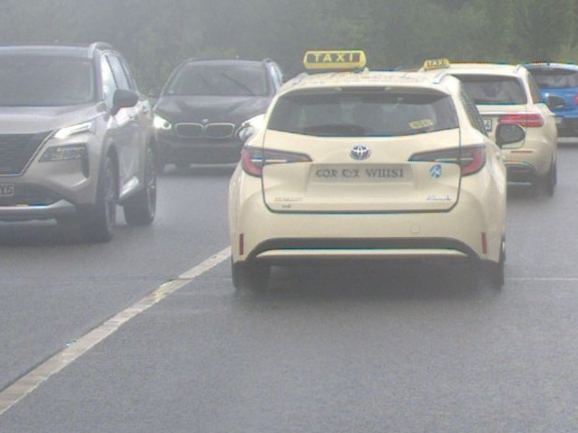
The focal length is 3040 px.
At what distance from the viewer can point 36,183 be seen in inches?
1016

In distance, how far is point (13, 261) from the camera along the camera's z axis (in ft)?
76.1

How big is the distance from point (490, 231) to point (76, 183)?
7.85 metres

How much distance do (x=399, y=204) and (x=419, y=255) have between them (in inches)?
13.3

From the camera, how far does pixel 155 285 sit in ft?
67.1

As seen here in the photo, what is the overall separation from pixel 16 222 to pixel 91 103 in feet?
5.14

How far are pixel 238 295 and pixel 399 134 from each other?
1.67 meters

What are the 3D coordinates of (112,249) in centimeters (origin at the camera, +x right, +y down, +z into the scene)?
(-141, 27, 2444)

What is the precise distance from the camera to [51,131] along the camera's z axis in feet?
84.4

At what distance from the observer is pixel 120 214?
26.1m

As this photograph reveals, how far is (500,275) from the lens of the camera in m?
19.1

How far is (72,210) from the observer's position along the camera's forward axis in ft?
84.9

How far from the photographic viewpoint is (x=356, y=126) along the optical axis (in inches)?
776

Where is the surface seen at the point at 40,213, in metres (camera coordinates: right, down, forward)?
(-2.10, -0.02, 25.80)

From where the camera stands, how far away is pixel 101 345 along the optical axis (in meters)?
16.1

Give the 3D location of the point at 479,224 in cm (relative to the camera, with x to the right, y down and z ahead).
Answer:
(117, 5, 1853)
